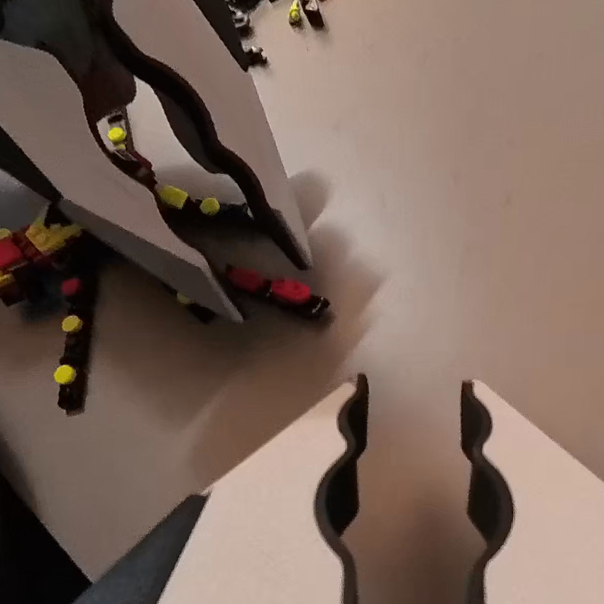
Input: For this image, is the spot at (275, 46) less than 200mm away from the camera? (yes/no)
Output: no
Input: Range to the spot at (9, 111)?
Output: 196mm
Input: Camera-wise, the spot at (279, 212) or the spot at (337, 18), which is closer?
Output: the spot at (279, 212)
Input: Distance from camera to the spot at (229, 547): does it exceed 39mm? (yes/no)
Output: yes
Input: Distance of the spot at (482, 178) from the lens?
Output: 233mm
